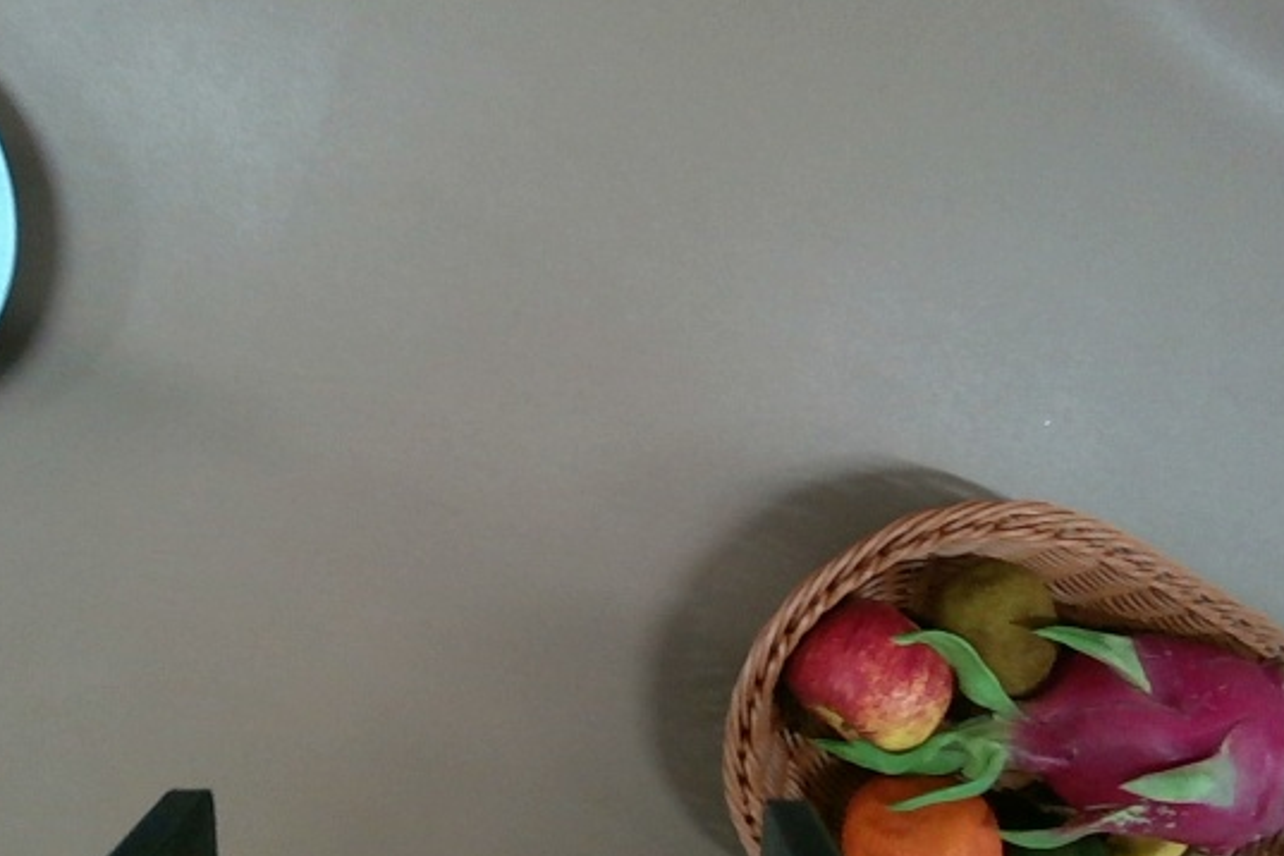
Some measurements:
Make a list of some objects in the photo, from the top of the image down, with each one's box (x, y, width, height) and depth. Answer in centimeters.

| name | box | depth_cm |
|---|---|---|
| green avocado | [918, 557, 139, 141] | 43.8 |
| red apple | [784, 598, 170, 153] | 41.9 |

